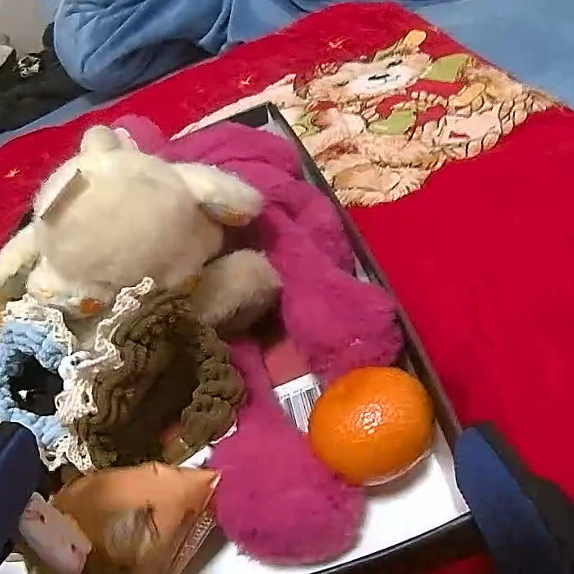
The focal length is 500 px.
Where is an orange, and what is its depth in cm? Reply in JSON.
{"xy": [371, 424], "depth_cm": 13.2}
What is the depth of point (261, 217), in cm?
20.4
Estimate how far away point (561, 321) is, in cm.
16.7
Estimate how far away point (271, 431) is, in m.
0.149
